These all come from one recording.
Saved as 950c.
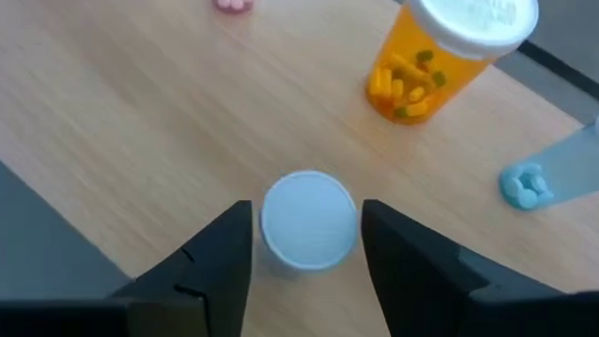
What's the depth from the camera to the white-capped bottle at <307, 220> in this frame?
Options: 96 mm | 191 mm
96 mm
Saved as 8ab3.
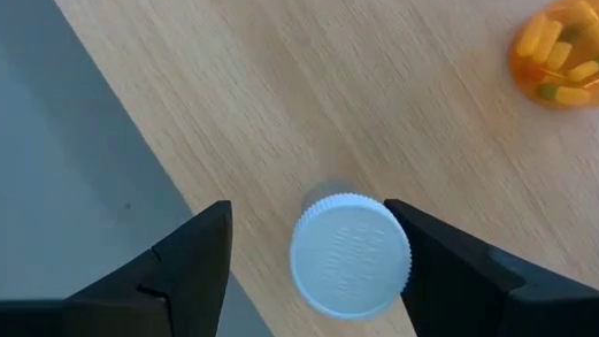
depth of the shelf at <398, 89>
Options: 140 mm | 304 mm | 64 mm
140 mm
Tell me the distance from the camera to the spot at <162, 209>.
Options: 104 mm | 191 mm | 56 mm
191 mm
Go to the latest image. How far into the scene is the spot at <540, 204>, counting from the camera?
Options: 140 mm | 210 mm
140 mm
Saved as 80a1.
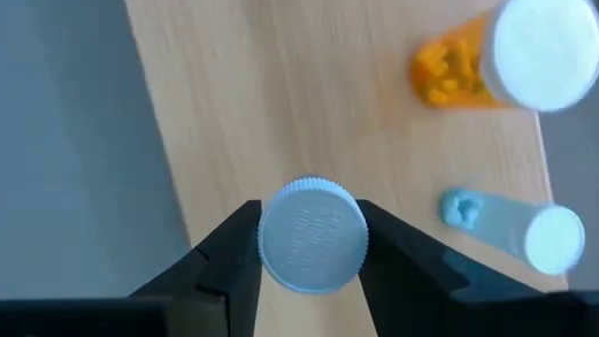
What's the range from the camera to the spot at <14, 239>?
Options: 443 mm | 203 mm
203 mm
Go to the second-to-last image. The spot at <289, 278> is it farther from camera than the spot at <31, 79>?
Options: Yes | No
No
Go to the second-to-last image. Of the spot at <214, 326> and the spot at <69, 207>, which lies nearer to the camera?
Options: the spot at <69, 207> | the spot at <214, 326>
the spot at <214, 326>
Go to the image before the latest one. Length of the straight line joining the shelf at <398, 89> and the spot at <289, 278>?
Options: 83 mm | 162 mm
83 mm
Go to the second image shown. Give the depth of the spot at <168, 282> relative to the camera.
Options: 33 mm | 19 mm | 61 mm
61 mm
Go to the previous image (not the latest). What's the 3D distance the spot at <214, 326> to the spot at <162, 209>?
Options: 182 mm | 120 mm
120 mm
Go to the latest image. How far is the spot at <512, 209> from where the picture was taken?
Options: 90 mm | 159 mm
159 mm
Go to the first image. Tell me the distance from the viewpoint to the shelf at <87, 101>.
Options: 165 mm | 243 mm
165 mm
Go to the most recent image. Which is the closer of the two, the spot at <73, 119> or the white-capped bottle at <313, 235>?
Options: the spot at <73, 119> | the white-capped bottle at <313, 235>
the white-capped bottle at <313, 235>
